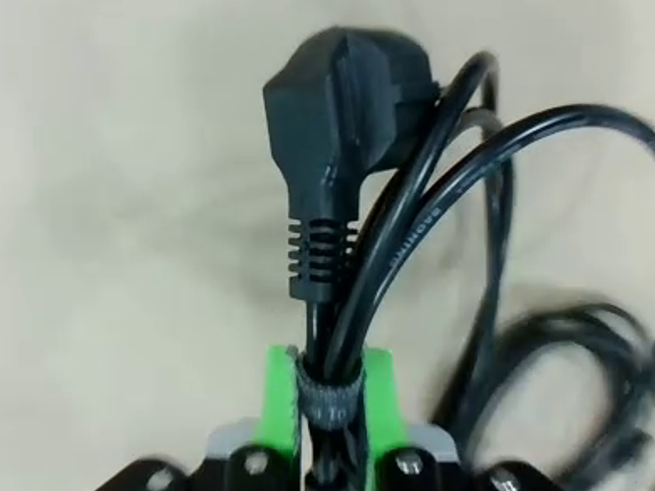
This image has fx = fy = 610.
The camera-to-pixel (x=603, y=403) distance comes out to 0.343 m.
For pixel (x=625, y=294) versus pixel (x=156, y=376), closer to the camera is pixel (x=156, y=376).
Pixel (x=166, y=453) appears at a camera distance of 0.291 m.
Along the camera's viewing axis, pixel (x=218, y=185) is 0.253 m out.
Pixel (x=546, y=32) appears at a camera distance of 0.261 m.
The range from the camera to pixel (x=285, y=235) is 0.267 m.
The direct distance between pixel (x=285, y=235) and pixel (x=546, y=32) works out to 0.155 m.
